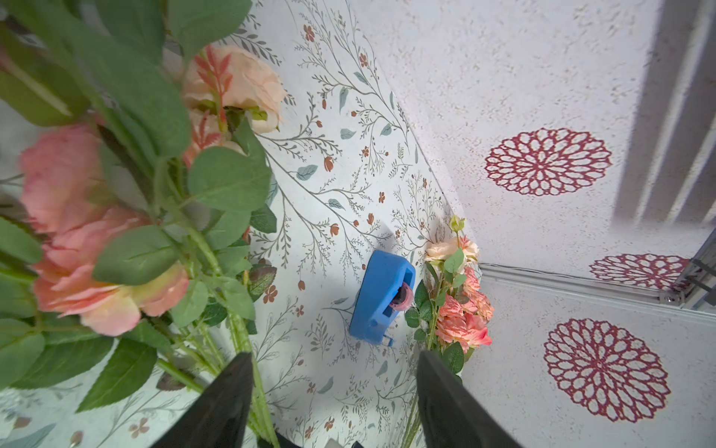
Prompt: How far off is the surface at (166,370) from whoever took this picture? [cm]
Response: 17.8 cm

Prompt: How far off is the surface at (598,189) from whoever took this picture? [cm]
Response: 42.4 cm

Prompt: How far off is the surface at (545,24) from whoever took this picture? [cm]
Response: 26.8 cm

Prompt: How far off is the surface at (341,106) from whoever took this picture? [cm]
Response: 29.1 cm

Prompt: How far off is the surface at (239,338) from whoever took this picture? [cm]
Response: 19.7 cm

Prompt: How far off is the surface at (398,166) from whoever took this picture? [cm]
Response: 38.6 cm

